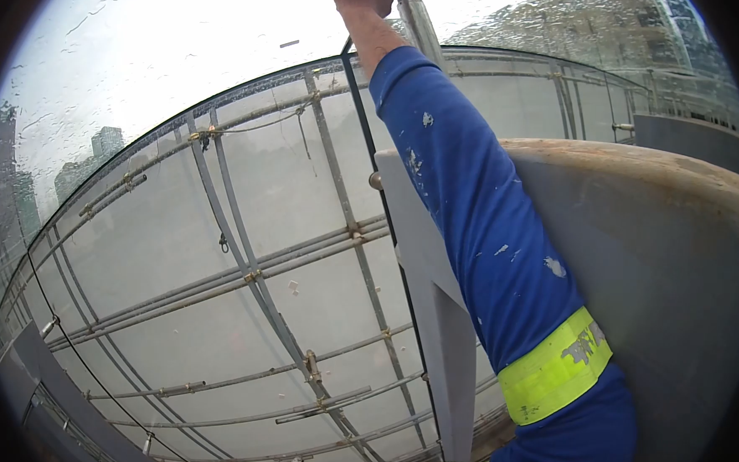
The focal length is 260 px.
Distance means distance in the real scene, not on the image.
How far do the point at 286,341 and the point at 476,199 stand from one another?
5.730ft

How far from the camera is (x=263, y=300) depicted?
1500 mm

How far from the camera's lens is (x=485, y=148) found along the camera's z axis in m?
0.171

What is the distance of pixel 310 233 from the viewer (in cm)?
169.2

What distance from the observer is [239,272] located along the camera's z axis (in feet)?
4.800

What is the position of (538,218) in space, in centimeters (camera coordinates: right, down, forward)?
(12.6, -1.0, 16.3)

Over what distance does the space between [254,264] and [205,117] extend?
38.77 inches

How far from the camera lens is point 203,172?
130.7cm

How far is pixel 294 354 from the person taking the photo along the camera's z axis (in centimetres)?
167.2

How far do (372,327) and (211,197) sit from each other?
1.597 meters

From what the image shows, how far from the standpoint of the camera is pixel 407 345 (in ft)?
6.615

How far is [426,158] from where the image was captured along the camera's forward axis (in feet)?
0.655

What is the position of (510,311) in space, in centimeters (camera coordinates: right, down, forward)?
(9.0, 5.1, 14.1)

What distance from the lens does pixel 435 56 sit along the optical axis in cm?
30.9

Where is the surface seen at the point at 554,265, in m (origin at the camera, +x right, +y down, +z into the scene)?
(0.127, 0.023, 0.142)

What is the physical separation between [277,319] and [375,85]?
5.318 feet
